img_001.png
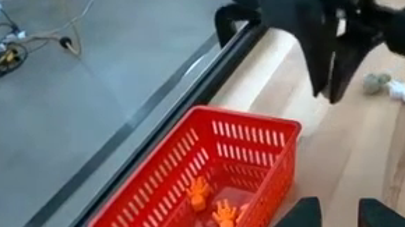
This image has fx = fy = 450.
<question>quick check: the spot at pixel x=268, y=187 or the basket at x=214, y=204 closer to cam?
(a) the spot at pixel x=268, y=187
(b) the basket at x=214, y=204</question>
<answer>a</answer>
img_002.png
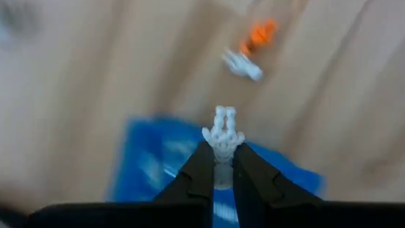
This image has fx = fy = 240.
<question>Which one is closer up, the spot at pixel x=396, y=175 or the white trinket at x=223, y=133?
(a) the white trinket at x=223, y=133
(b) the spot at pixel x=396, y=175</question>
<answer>a</answer>
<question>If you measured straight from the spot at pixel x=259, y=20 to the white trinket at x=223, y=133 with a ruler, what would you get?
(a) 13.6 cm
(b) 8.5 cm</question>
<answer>a</answer>
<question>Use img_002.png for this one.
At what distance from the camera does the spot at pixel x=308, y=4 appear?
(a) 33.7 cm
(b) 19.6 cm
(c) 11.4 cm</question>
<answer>b</answer>
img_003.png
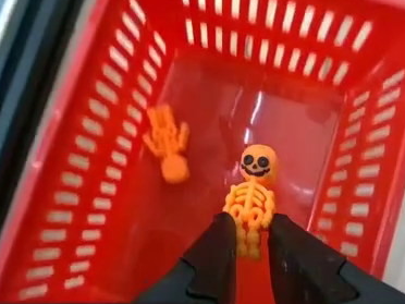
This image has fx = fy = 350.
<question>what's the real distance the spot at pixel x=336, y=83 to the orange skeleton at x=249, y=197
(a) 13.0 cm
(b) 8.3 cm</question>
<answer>b</answer>
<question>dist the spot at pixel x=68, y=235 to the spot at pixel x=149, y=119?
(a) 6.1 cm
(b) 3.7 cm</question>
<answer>a</answer>
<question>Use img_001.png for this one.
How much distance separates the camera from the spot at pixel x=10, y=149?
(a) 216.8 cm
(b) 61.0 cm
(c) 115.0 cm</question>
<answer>a</answer>
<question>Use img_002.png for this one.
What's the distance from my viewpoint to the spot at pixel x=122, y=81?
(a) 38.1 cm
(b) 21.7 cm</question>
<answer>b</answer>
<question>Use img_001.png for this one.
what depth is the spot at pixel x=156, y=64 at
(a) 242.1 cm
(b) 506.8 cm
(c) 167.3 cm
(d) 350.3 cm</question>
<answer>a</answer>
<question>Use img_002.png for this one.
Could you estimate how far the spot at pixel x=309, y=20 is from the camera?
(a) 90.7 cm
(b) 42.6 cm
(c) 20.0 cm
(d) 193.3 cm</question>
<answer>c</answer>
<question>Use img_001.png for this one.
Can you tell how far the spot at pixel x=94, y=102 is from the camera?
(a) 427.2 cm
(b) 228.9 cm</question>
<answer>b</answer>
